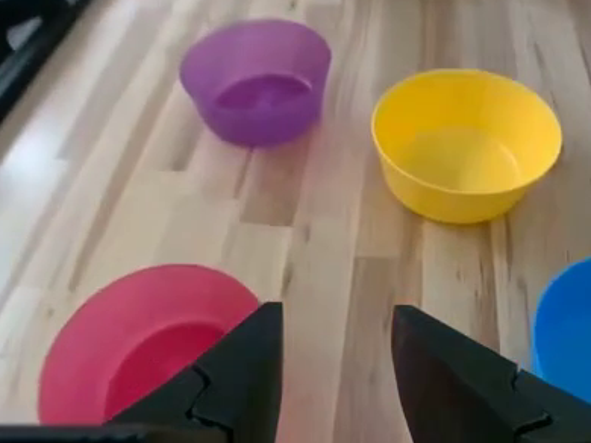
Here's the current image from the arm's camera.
Query: Which one is closer up, the pink bowl seen at <161, 314> or the yellow bowl seen at <467, 135>? Format: JSON
Result: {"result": "pink bowl"}
Query: How wide does the yellow bowl seen at <467, 135> measure in meters? Format: JSON
Result: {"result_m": 0.115}
Query: What's the distance between the pink bowl seen at <161, 314> and the purple bowl seen at <255, 67> in meters? Format: JSON
Result: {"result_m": 0.253}
